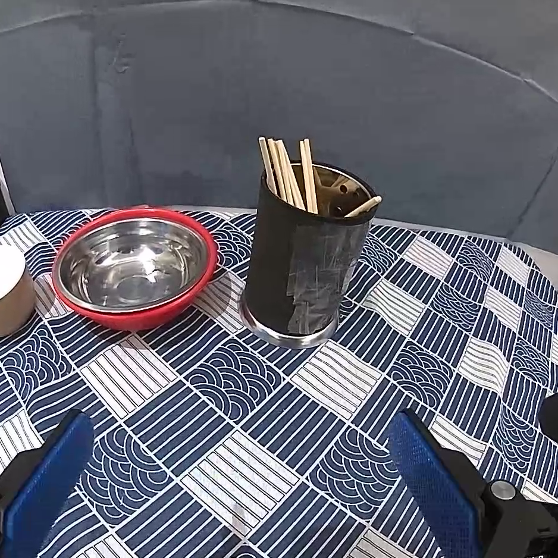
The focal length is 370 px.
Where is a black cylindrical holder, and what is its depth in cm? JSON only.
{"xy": [304, 256], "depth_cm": 29.9}
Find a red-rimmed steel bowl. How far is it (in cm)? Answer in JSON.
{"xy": [136, 267], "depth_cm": 41.7}
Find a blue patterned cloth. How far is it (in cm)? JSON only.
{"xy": [241, 519], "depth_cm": 26.3}
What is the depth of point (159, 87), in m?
0.394
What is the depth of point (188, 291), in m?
0.342
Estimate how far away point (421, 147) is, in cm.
45.5
